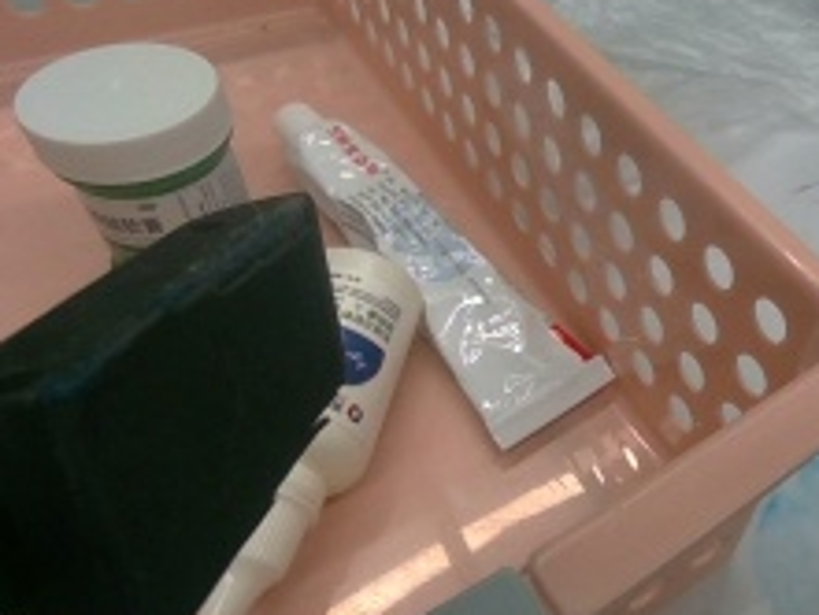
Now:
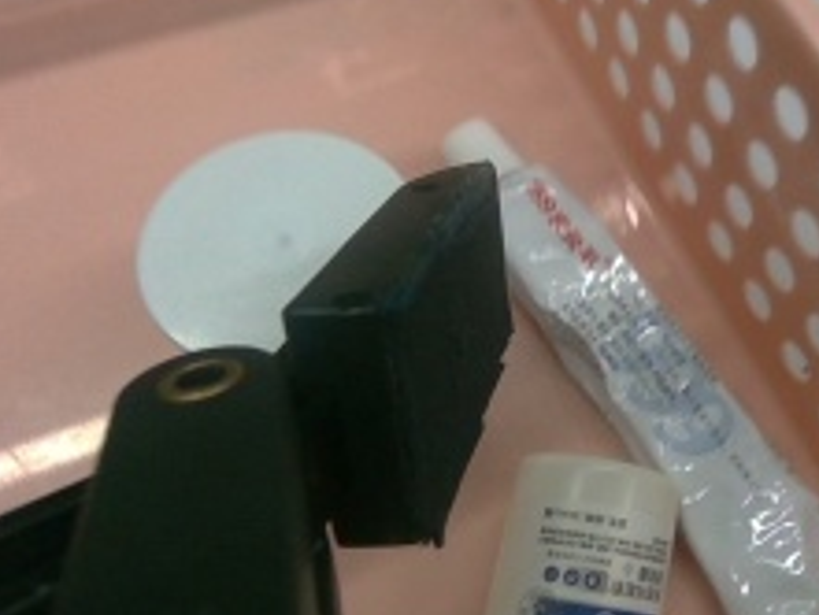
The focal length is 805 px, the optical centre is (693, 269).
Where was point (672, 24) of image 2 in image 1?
[414, 1]
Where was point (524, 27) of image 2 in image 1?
[355, 78]
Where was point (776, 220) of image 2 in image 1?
[479, 97]
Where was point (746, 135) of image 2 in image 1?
[455, 46]
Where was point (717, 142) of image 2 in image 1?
[447, 69]
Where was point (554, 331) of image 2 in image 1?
[342, 220]
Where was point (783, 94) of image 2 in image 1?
out of view
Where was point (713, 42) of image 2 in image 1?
out of view
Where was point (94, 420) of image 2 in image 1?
out of view
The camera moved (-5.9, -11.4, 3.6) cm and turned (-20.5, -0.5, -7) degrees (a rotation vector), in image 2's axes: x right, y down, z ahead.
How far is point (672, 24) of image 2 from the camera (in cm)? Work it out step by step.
Match in image 1: (414, 1)
Lens distortion: small
Corrected for the turn = (414, 1) rotated by (20.5, 0.5, 7) degrees = (422, -422)
Parallax in y = -422 − 24 = -446 px
Pixels from centre = -422 − 269 = -691 px
Depth = (focal length × move down − pixels from centre × move ahead) ÷ parallax = (805 × (-11.4) − (-691) × 3.6) ÷ (-446) = (-9177 − (-2487.6)) ÷ (-446) = -6689.4 ÷ (-446) = 15.0 cm
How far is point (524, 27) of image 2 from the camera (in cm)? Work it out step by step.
Match in image 1: (355, 78)
Lens distortion: small
Corrected for the turn = (355, 78) rotated by (20.5, 0.5, 7) degrees = (353, -319)
Parallax in y = -319 − 27 = -346 px
Pixels from centre = -319 − 269 = -588 px
Depth = (focal length × move down − pixels from centre × move ahead) ÷ parallax = (805 × (-11.4) − (-588) × 3.6) ÷ (-346) = (-9177 − (-2116.8)) ÷ (-346) = -7060.2 ÷ (-346) = 20.4 cm
